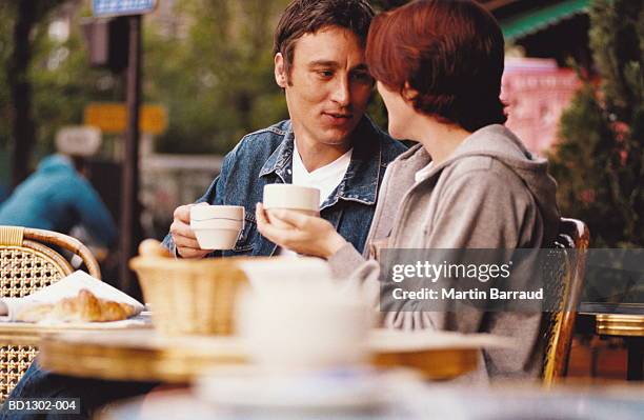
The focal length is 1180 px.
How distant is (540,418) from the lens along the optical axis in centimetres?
157

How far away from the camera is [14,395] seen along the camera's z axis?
10.1 feet

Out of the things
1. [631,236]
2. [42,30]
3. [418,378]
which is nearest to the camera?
[418,378]

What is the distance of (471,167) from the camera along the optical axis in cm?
256

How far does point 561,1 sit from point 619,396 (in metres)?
6.96

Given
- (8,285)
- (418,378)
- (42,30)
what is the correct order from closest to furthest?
(418,378)
(8,285)
(42,30)

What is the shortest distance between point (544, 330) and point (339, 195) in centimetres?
92

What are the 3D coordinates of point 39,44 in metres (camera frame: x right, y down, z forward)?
(-3.77, -2.20, 15.77)

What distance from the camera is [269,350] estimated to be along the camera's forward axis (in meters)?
1.53

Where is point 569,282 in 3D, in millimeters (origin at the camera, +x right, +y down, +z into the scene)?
(610, 179, 2912)

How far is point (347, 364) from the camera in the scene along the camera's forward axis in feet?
5.08

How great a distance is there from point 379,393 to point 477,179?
1.12 m

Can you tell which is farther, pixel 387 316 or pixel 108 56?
pixel 108 56

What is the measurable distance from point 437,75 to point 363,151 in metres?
1.00

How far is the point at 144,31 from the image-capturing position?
86.3 feet

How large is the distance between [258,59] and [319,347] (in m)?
25.0

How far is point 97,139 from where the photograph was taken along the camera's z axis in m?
12.4

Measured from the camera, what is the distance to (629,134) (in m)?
5.98

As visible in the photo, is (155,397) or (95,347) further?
(155,397)

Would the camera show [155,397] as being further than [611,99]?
No

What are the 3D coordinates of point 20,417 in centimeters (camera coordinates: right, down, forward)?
(-78, 54, 307)

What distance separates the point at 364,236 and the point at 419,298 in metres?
1.02

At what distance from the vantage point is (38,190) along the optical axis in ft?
29.0
